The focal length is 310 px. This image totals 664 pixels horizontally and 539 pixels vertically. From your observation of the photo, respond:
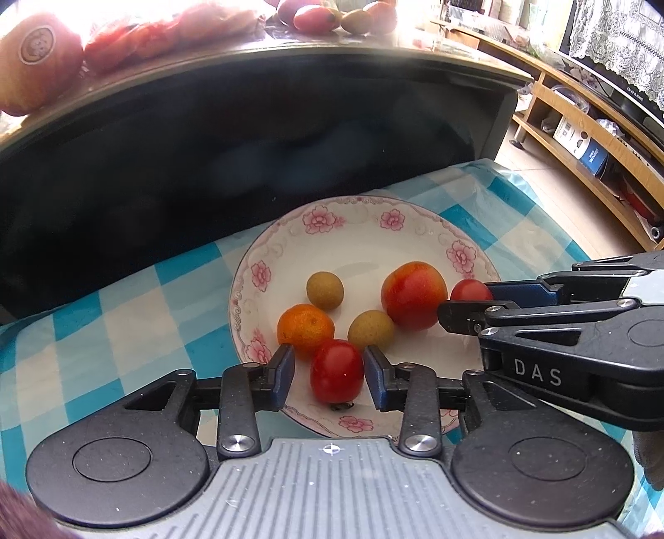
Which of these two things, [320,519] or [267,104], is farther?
[267,104]

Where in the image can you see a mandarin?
(305, 326)

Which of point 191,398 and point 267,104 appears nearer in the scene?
point 191,398

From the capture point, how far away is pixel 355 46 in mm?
170

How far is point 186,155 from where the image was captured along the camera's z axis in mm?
188

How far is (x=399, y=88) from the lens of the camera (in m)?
0.218

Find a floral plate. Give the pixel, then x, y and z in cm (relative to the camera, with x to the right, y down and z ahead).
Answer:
(315,216), at (-1.3, -4.9, 23.4)

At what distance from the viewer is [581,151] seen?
0.780 metres

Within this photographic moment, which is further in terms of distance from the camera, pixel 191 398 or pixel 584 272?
pixel 584 272

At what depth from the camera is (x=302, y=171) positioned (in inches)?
9.68

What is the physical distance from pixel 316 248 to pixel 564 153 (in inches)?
44.41

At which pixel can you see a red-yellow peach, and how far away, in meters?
[412, 294], 0.181 meters

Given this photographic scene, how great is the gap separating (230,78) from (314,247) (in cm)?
13.7

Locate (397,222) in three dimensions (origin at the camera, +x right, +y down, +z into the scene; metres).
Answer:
(0.053, -0.046, 0.243)

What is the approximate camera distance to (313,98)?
7.81 inches

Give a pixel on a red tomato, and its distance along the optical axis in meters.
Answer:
[336,368], 0.159 meters

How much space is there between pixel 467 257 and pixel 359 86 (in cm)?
15.5

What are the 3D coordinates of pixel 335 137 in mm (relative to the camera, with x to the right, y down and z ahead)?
(3, -116, 234)

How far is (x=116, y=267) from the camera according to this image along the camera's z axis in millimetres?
215

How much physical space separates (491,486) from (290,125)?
0.234 metres

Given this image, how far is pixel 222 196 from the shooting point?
0.744 ft
